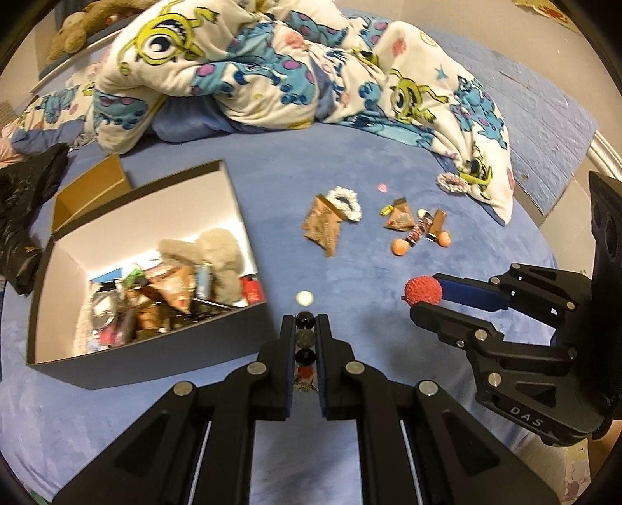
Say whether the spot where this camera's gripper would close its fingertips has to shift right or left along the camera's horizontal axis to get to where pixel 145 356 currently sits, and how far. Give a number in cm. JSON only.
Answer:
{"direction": "left", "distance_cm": 13.8}

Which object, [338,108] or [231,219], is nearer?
[231,219]

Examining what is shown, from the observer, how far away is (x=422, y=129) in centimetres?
52.4

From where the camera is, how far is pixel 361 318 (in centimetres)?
28.1

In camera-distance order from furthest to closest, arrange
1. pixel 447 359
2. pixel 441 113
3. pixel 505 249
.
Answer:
pixel 441 113 > pixel 505 249 > pixel 447 359

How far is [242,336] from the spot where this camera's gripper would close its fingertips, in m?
0.092

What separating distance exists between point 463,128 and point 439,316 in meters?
0.569

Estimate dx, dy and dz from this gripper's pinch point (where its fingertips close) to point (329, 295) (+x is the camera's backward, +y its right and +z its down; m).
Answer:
(-0.168, 0.031, 0.011)

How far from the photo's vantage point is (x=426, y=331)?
270mm

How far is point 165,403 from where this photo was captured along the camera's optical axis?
0.057 meters

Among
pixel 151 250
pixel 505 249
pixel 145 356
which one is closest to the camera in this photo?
pixel 145 356

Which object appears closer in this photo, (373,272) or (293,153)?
(373,272)

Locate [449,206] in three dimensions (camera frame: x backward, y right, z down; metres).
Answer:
(-0.403, 0.286, -0.106)

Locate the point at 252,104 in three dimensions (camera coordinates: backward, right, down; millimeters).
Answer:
(-460, -121, -360)

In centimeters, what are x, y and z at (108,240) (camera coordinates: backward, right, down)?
(-26.8, -29.4, -2.9)

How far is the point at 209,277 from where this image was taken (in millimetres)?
259

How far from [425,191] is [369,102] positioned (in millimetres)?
324

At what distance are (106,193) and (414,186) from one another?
599 millimetres

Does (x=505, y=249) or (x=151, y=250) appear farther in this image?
(x=505, y=249)

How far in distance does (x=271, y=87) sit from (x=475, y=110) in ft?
1.875

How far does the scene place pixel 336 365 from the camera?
0.084 meters

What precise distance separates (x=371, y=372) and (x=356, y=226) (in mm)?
308

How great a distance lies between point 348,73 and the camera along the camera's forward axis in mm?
492

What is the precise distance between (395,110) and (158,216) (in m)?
0.638

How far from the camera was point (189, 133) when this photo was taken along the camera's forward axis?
502 millimetres

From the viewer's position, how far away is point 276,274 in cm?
31.4

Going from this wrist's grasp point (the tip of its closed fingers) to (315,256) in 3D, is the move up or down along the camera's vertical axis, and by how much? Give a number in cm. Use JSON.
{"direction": "up", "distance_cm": 3.9}
